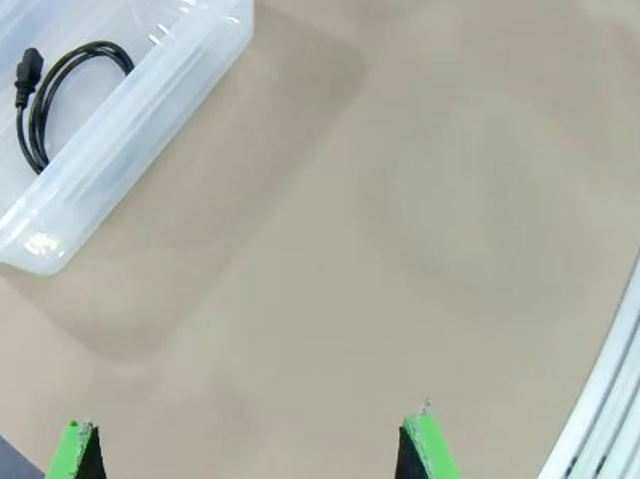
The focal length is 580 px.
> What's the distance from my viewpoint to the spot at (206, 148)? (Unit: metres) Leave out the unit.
0.473
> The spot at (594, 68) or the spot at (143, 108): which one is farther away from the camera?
spot at (594, 68)
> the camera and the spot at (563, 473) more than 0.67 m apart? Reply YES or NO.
NO.
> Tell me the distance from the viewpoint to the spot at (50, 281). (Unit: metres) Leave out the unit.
0.436
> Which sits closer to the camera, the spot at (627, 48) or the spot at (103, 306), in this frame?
spot at (103, 306)
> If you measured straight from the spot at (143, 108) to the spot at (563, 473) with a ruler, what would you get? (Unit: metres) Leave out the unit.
0.505
